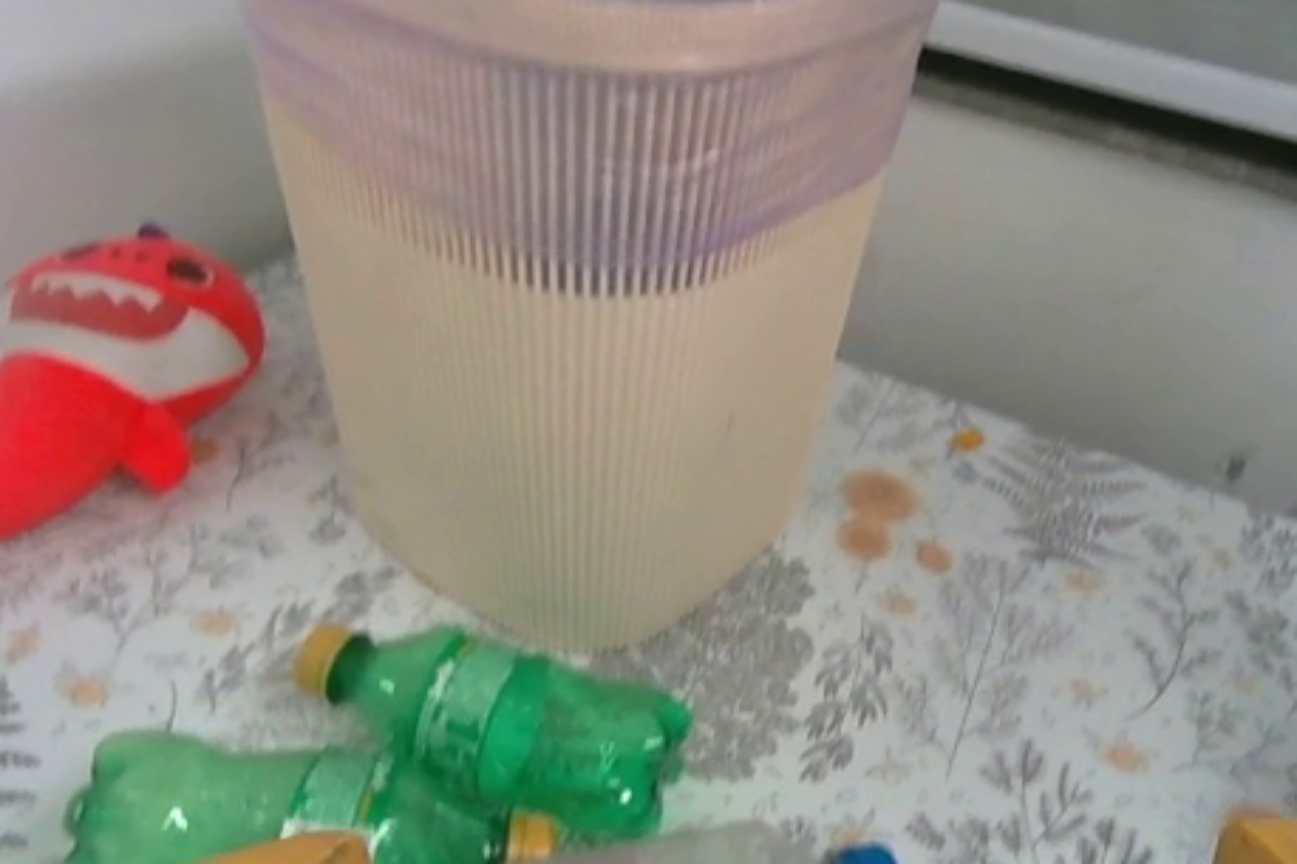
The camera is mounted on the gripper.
From the image, the width of the green bottle at (513, 729) is estimated at 5.5 centimetres.
Lengthwise, the green bottle at (513, 729) comes in at around 15.9 centimetres.
Measured from the camera, the red toy at (131, 338) is 54.6 centimetres away.
